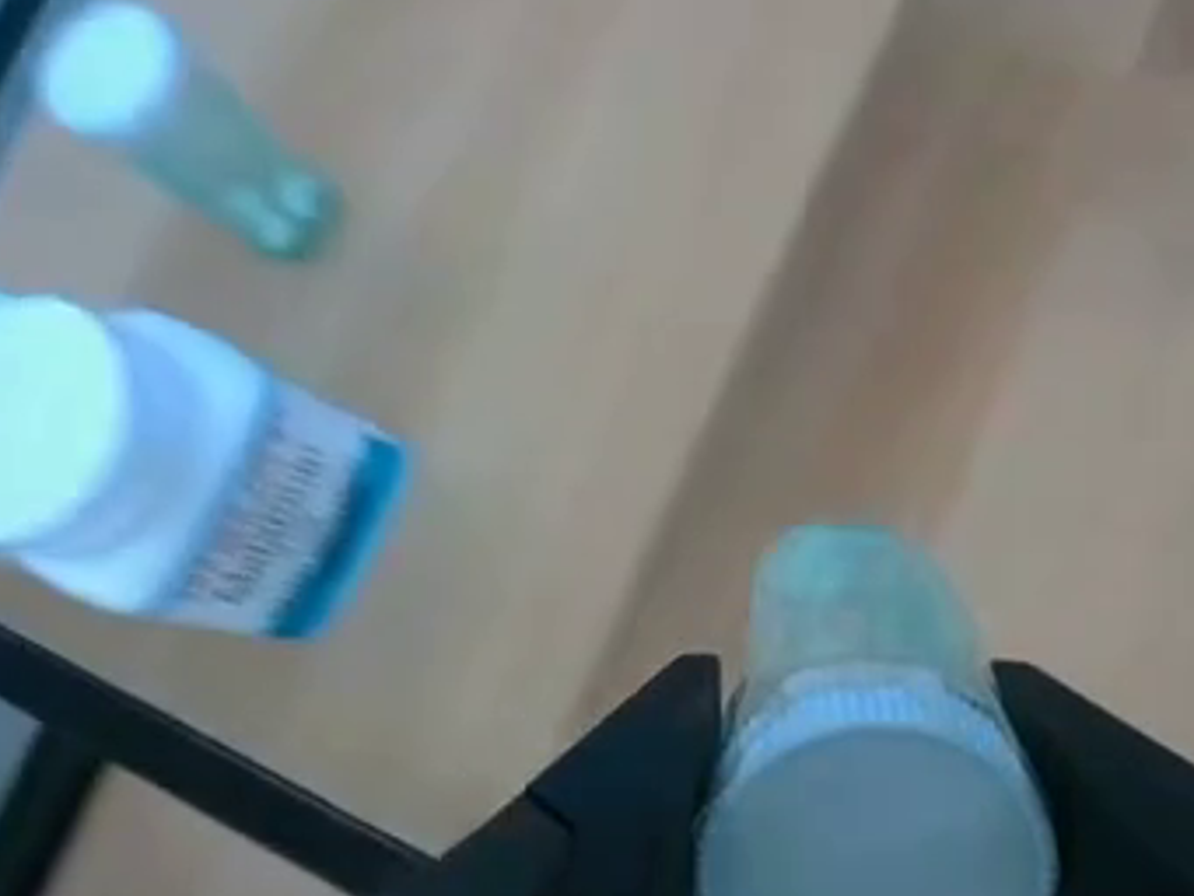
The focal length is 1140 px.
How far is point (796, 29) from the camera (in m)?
0.254
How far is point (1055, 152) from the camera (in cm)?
39.2
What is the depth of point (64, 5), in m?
1.636
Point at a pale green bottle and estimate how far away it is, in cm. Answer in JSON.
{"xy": [852, 754], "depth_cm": 7.7}
